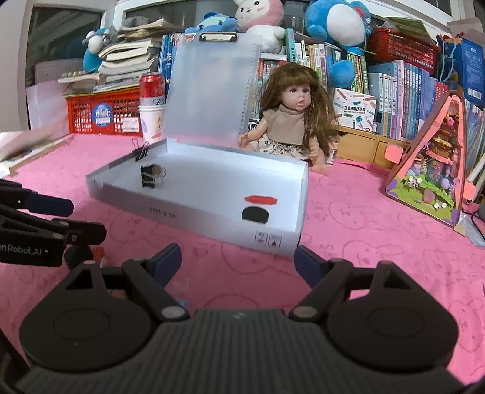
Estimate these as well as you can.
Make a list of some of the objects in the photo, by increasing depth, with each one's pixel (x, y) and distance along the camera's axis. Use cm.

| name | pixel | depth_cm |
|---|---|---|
| black oval object | [253, 214] | 28.3 |
| red plastic object | [259, 200] | 31.4 |
| black binder clip | [151, 174] | 32.0 |
| black binder clip | [139, 153] | 38.6 |
| white cardboard box lid | [237, 174] | 39.3 |
| blue plush toy | [343, 24] | 43.6 |
| doll with brown hair | [298, 121] | 46.5 |
| red soda can | [152, 86] | 47.5 |
| blue plush toy | [95, 40] | 48.9 |
| pink plush toy | [263, 18] | 50.4 |
| blue plush toy | [212, 21] | 51.7 |
| white paper cup | [151, 117] | 51.7 |
| red plastic basket | [104, 113] | 59.5 |

